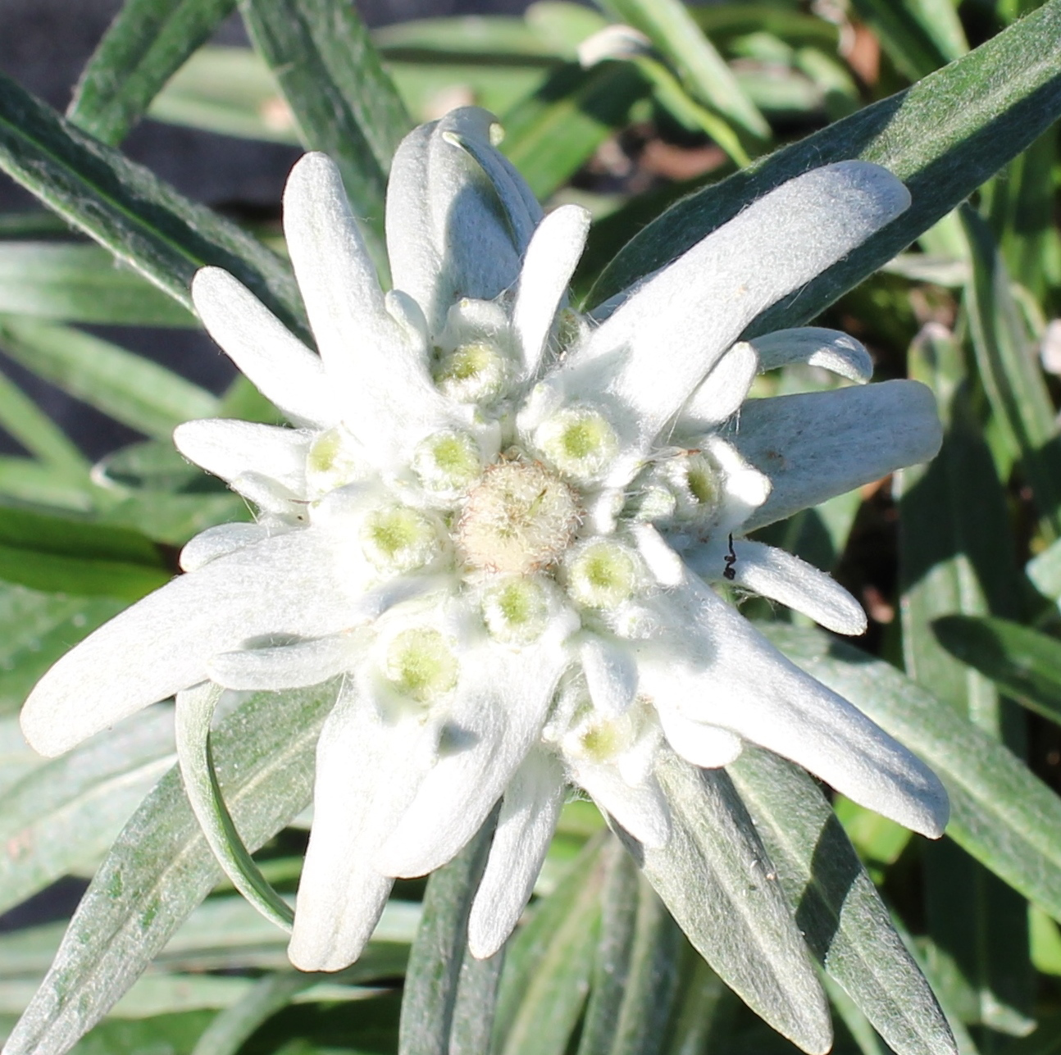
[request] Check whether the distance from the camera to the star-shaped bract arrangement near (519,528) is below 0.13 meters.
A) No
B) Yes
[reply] B
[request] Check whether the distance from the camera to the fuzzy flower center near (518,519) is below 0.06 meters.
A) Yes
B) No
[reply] B
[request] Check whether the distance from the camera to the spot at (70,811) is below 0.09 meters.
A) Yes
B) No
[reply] B
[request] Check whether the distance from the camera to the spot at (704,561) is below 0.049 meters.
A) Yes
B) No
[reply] B
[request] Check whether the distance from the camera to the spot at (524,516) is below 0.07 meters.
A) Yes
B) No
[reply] B
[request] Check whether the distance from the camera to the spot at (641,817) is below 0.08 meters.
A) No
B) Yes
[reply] A
